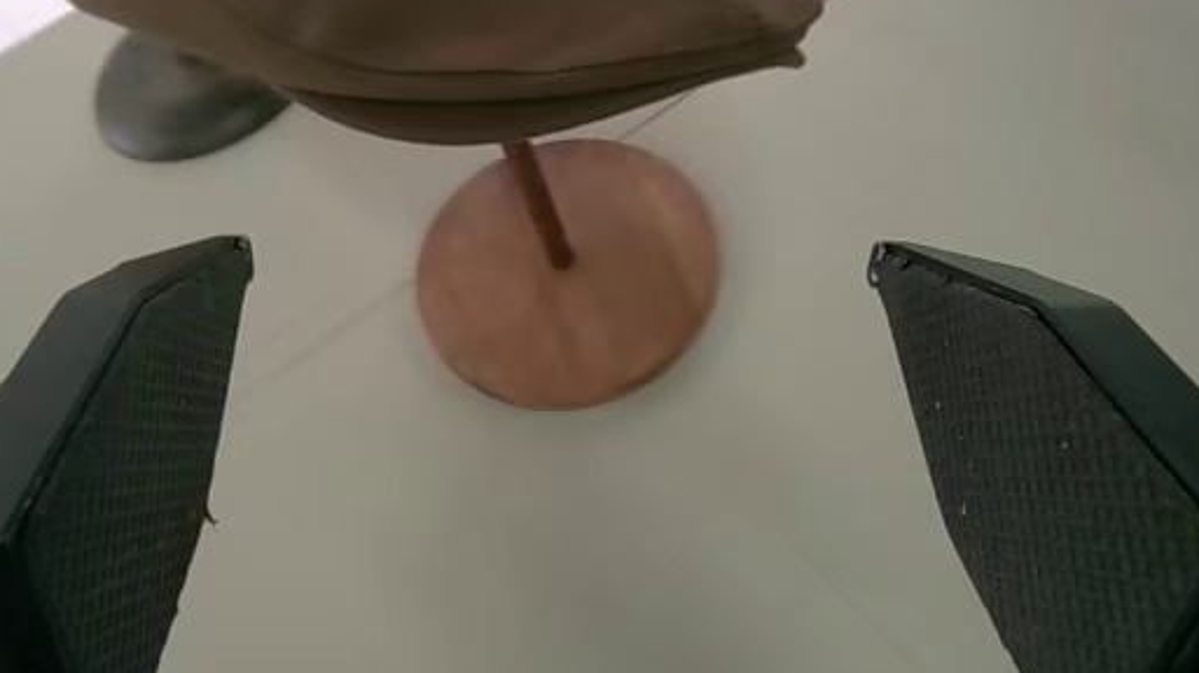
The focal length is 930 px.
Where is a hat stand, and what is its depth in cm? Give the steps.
Pixel: (566, 279)
Endpoints: (417, 275), (718, 275)
Apparent span = 718 − 417 = 301 px
True span ≈ 13.6 cm
Distance from the camera = focal length × true span / apparent span = 930 × 13.6 / 301 = 42.0 cm
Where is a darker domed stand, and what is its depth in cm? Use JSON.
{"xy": [167, 103], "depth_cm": 56.3}
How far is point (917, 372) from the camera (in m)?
0.097
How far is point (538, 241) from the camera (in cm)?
42.6
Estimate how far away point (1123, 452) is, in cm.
6.6
